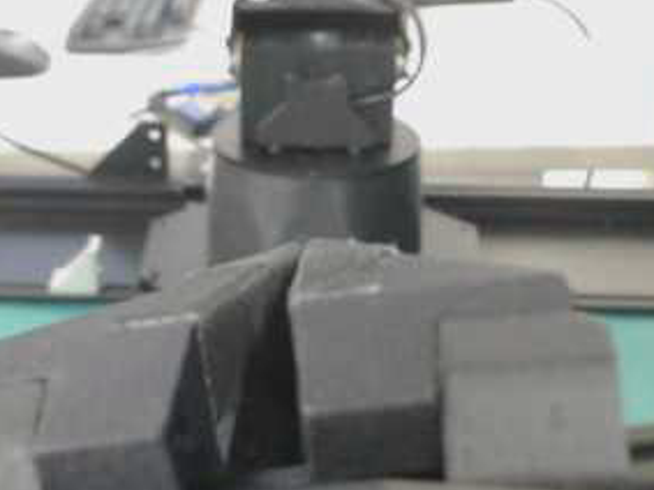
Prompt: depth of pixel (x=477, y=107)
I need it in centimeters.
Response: Approx. 122.3 cm.

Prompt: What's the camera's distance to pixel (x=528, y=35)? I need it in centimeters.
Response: Approx. 141.1 cm.

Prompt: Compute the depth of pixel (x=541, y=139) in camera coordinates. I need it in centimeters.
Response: Approx. 117.5 cm.

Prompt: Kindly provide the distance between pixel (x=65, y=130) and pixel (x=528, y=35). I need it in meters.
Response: Approx. 0.516 m.

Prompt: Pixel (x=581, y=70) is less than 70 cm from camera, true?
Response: No.

